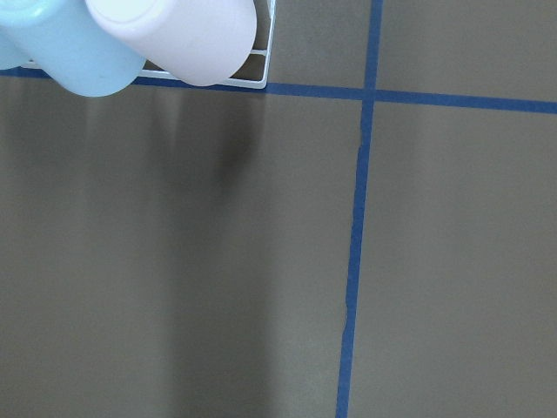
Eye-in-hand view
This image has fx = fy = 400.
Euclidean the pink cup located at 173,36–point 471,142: 0.256 meters
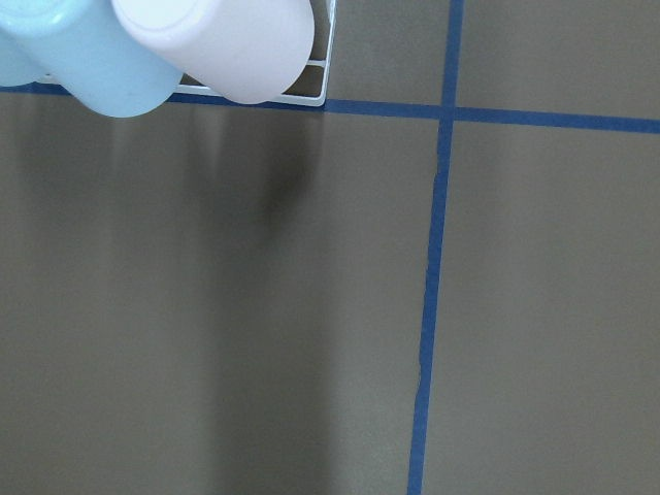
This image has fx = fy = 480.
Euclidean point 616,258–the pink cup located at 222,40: 0.294 meters
